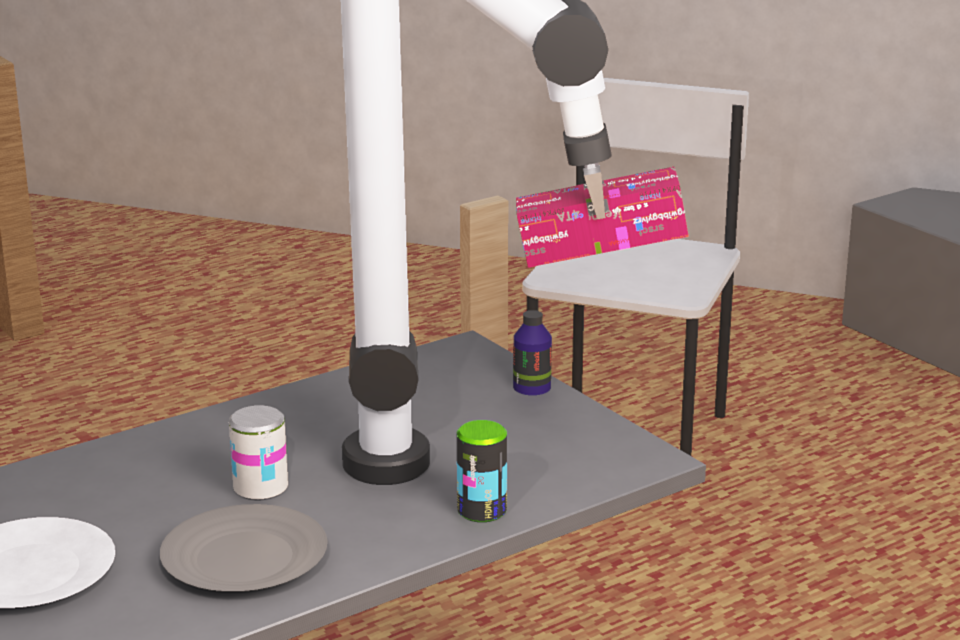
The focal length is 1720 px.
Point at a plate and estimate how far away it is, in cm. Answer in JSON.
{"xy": [243, 547], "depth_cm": 219.6}
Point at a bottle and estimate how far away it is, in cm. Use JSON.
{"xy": [532, 356], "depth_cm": 257.9}
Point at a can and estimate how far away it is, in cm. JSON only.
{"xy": [258, 452], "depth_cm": 228.2}
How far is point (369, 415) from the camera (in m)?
2.340
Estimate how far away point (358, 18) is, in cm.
211.6
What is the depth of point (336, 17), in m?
5.283
